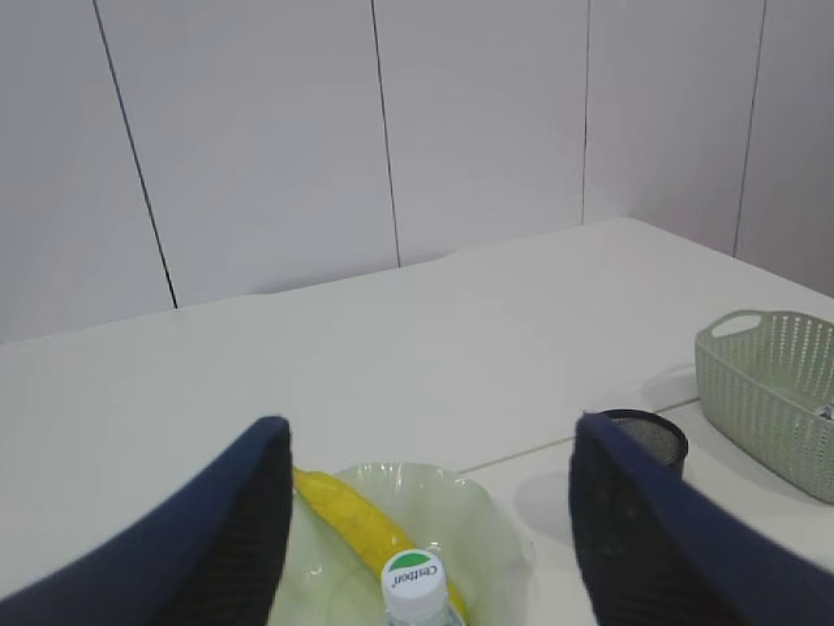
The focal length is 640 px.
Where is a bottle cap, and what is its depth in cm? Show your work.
Position in the image: (413, 579)
Edges: (383, 590), (444, 581)
Apparent size = √((444 - 383)² + (590 - 581)²) = 62 px
True size ≈ 3.0 cm
Distance from the camera = focal length · true size / apparent size = 640 · 3.0 / 62 = 31.0 cm
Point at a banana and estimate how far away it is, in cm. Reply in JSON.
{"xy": [359, 515], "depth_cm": 54.0}
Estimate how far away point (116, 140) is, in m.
0.955
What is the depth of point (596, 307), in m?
0.955
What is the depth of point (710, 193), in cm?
136.5
